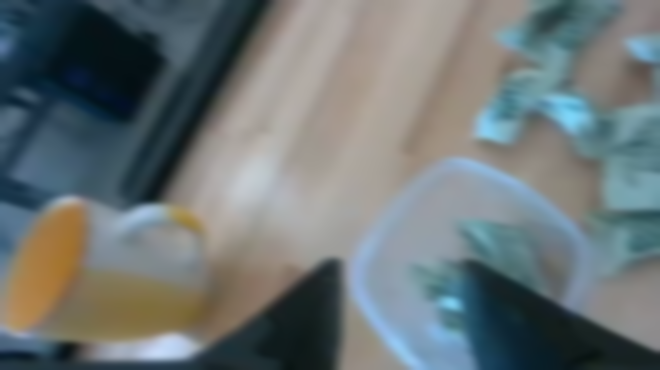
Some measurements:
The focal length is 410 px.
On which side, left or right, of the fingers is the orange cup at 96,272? left
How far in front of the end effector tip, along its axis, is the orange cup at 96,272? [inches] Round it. 4
